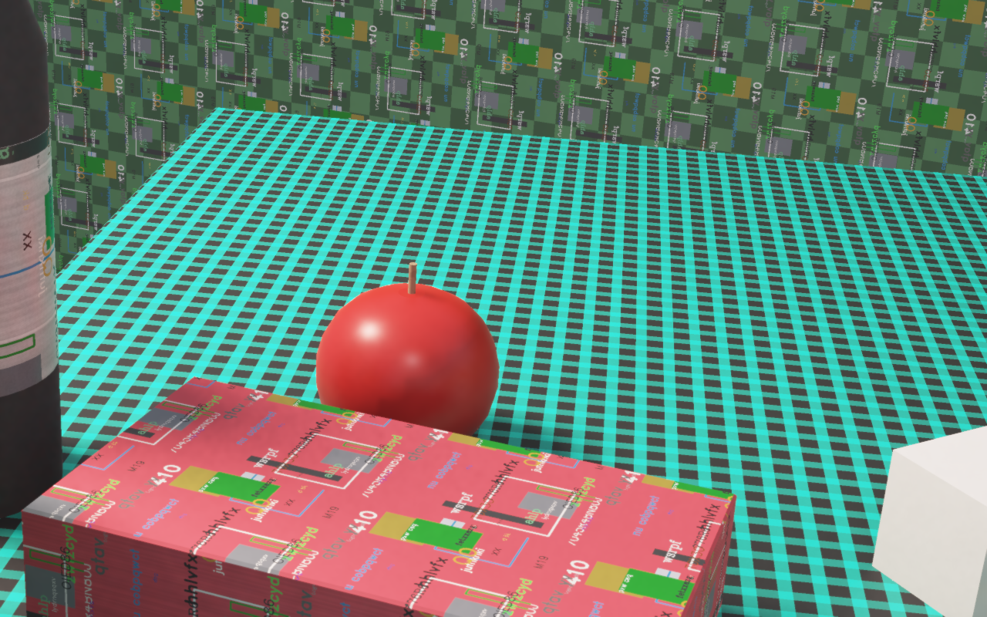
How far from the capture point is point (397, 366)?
19.96 inches

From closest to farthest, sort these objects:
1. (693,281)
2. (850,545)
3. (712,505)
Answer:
(712,505) < (850,545) < (693,281)

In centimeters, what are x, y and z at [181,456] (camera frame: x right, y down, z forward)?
(-8.7, 4.1, 45.2)

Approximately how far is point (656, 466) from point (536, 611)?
0.162 meters

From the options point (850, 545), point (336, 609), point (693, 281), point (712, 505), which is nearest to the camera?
point (336, 609)

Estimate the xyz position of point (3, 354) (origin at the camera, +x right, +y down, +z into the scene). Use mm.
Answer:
(-142, 13, 468)

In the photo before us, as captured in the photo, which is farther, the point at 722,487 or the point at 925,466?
the point at 722,487

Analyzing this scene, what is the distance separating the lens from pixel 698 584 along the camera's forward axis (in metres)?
0.410

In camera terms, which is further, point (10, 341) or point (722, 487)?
point (722, 487)

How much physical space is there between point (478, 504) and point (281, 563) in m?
0.060

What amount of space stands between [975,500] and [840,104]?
2115mm

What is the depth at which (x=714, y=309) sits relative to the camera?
0.681m

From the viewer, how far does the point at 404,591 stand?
1.298ft

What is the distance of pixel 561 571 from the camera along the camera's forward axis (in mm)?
409

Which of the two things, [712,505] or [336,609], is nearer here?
[336,609]

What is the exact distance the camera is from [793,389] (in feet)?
2.006

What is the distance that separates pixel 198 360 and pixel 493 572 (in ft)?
0.744

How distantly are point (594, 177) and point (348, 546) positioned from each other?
17.86 inches

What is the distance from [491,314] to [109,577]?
10.60 inches

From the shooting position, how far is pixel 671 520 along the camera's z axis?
0.437 metres

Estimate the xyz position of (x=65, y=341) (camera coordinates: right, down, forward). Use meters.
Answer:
(-0.160, 0.012, 0.607)

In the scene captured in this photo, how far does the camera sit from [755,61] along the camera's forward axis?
2519 mm

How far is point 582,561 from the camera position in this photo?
16.32 inches
